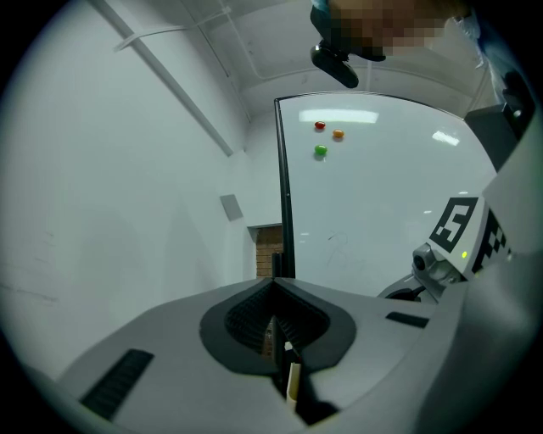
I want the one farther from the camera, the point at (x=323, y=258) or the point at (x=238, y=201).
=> point at (x=238, y=201)
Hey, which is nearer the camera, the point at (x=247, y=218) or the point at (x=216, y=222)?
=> point at (x=216, y=222)
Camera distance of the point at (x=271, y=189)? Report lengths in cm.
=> 112
